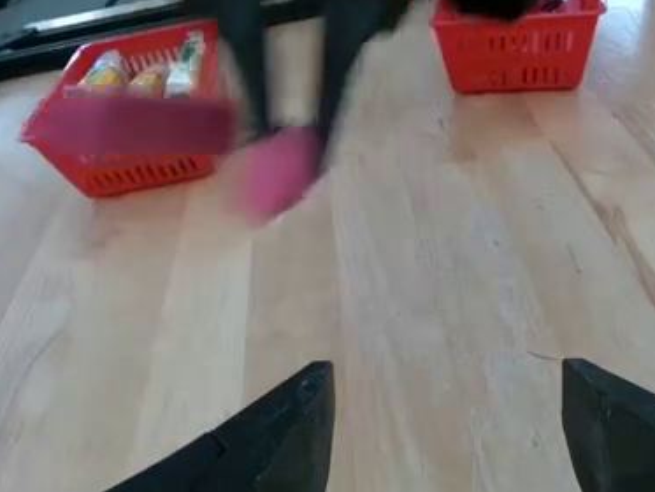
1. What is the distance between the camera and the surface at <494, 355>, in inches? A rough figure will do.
9 inches
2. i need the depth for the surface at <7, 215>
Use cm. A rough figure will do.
41 centimetres
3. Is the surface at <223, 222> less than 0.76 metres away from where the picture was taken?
yes
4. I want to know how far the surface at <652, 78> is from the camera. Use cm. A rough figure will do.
37 centimetres
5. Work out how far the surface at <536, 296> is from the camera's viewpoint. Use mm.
252 millimetres
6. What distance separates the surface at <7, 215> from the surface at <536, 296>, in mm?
350 millimetres
